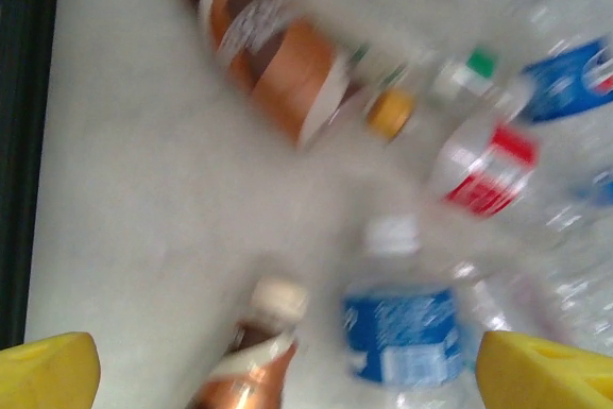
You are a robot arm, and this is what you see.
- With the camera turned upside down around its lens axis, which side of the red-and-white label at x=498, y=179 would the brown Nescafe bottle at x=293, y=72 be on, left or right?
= right
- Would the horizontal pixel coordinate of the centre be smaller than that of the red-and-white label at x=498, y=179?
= yes
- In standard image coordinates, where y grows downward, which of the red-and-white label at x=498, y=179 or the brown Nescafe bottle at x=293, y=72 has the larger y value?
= the red-and-white label
